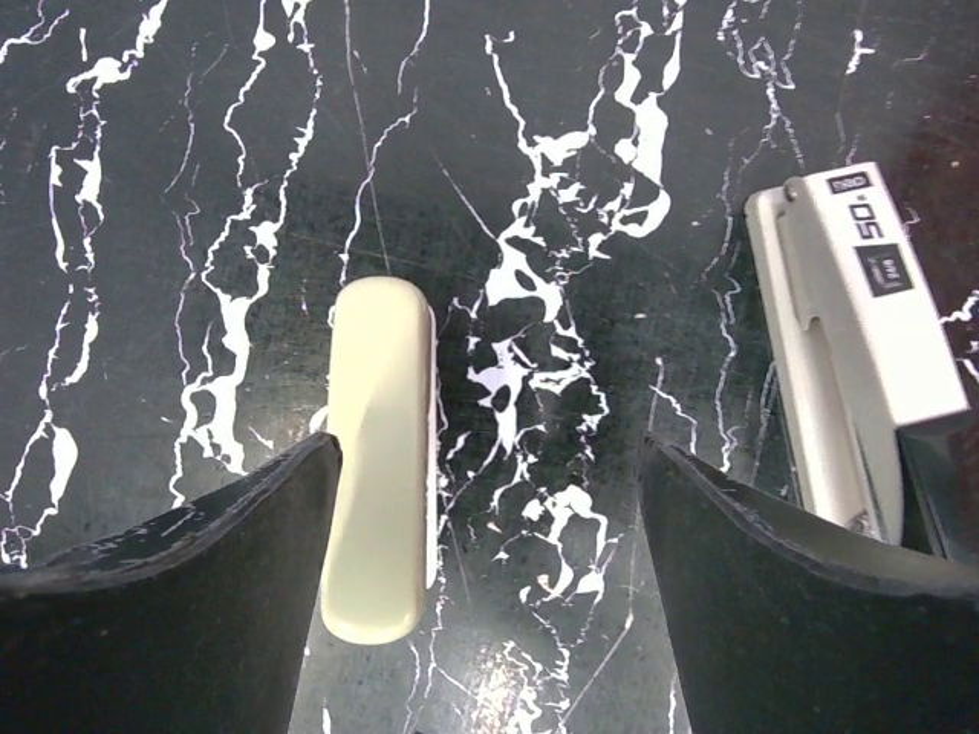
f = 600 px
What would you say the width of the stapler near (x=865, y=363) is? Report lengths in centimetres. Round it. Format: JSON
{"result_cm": 5}
